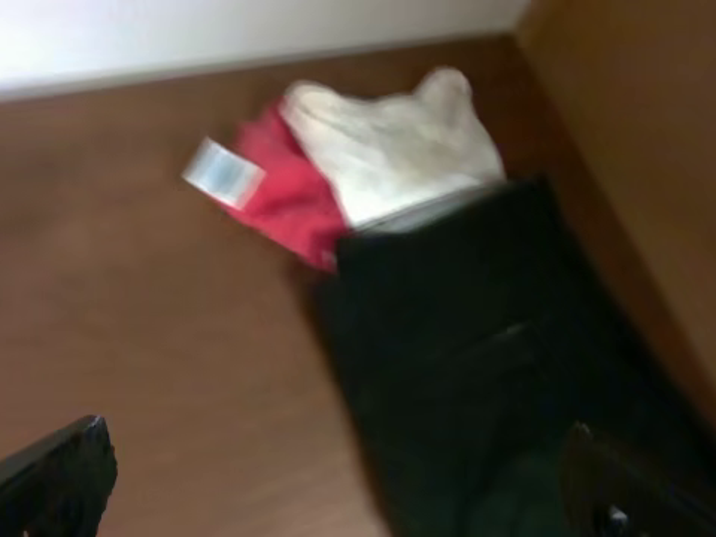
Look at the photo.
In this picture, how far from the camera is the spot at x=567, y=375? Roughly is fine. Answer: The depth is 38 cm.
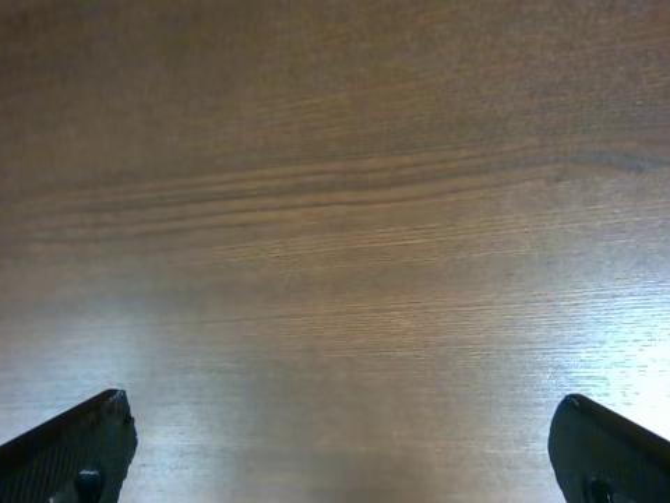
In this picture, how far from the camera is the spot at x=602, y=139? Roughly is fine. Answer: The depth is 25 cm.
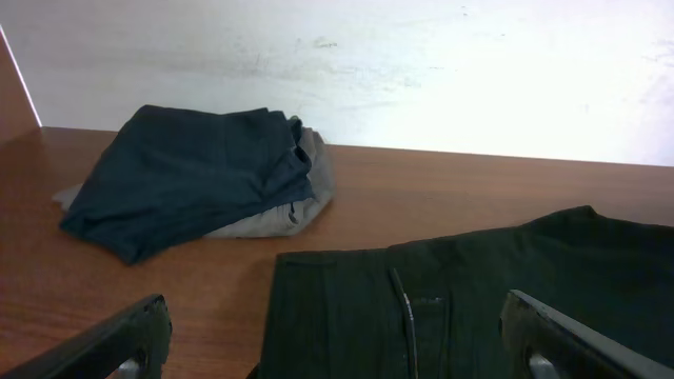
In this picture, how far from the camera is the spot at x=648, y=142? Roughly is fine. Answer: The depth is 61 cm.
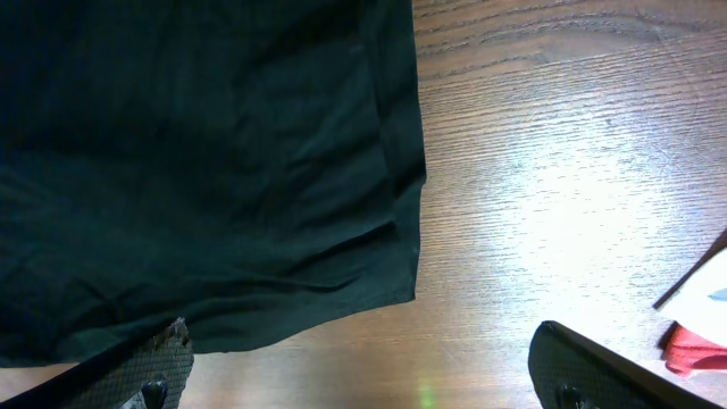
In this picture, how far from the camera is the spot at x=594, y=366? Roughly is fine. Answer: The depth is 7 cm.
